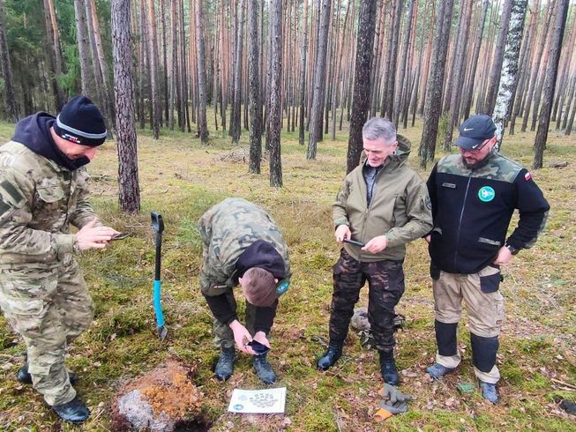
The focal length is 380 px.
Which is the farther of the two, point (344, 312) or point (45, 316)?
point (344, 312)

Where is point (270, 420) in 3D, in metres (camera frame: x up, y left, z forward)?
(-1.55, 0.13, 2.87)

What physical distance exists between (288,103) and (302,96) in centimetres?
878

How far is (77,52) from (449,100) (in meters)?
19.3

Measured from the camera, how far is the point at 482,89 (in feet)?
99.5

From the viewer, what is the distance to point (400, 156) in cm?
294

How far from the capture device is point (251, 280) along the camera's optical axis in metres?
2.26

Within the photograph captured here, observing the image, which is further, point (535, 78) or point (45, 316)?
point (535, 78)

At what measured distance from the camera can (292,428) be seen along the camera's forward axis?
9.23 ft

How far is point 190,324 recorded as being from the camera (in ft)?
13.0

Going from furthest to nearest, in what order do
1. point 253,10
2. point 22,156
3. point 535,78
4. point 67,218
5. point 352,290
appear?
point 535,78 > point 253,10 > point 352,290 > point 67,218 > point 22,156

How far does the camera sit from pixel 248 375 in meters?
3.31

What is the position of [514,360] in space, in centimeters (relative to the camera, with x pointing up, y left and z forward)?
(-136, -214, 359)

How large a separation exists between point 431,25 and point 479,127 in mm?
26222

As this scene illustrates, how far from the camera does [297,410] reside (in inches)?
117

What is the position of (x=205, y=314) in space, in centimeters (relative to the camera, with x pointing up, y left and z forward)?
(-107, 89, 412)

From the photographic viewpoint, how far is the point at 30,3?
735 inches

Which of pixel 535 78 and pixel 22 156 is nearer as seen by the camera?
pixel 22 156

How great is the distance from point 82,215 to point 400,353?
310 centimetres

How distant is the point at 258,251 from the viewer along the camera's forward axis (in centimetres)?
244

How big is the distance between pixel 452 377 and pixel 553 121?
31.9m

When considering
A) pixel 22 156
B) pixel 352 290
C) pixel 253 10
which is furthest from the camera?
pixel 253 10

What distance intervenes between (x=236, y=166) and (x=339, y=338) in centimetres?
1026
